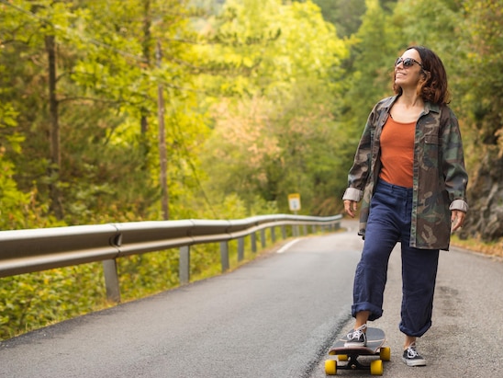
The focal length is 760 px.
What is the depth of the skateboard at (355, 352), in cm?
460.2
